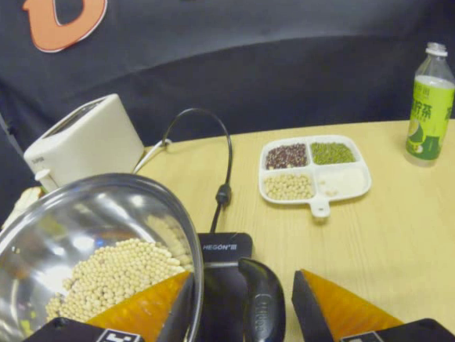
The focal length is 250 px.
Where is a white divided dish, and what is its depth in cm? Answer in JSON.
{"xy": [341, 179], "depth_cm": 33.3}
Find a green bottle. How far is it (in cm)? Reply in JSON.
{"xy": [432, 79], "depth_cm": 24.4}
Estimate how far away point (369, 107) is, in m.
0.537
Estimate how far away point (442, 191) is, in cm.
28.2
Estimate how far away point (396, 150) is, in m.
0.375
